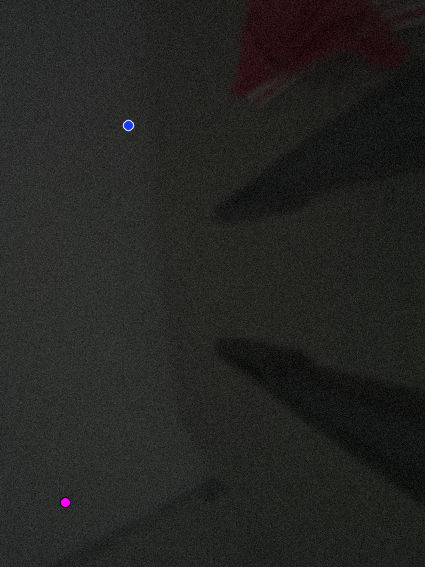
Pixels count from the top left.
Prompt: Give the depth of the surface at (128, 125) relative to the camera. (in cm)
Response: approximately 62.1 cm

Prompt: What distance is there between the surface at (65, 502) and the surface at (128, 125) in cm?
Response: approximately 88.2 cm

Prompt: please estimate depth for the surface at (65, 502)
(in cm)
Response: approximately 66.2 cm

